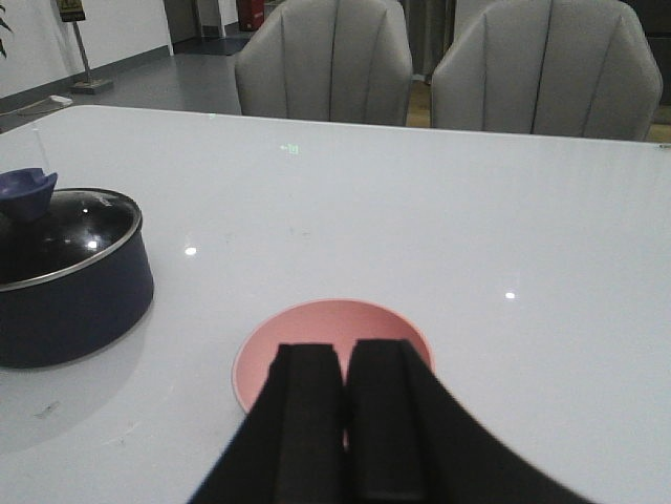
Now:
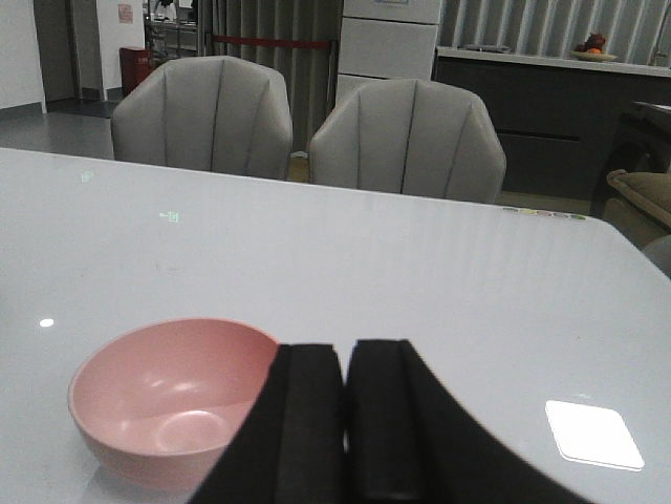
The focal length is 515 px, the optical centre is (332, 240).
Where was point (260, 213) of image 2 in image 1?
[383, 167]
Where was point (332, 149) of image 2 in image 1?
[456, 82]
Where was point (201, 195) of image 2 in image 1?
[325, 150]
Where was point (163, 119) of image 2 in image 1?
[281, 63]
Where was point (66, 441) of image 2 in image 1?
[229, 408]
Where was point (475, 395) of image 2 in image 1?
[624, 378]
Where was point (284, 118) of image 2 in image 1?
[403, 51]
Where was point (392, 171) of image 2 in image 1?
[523, 101]
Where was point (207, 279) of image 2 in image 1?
[337, 244]
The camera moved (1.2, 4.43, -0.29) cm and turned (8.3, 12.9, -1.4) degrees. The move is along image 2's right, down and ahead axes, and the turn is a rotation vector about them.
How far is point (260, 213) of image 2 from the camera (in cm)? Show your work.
Same point in image 1: (383, 167)
Lens distortion: small
With the camera's turn undone = (383, 167) rotated by (-8.3, -12.9, 1.4) degrees = (267, 242)
Shift in y = 242 - 213 = 29 px
Pixels from centre = 242 - 240 = 2 px
Depth = (focal length · move down - pixels from centre · move ahead) / shift = (515 · 4.43 - 2 · (-0.29)) / 29 = (2281.45 - (-0.58)) / 29 = 2282.03 / 29 = 78.7 cm
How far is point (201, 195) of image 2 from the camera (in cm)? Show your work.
Same point in image 1: (325, 150)
Lens distortion: small
With the camera's turn undone = (325, 150) rotated by (-8.3, -12.9, 1.4) degrees = (209, 223)
Shift in y = 223 - 195 = 28 px
Pixels from centre = 223 - 240 = -17 px
Depth = (focal length · move down - pixels from centre · move ahead) / shift = (515 · 4.43 - (-17) · (-0.29)) / 28 = (2281.45 - 4.93) / 28 = 2276.52 / 28 = 81.3 cm
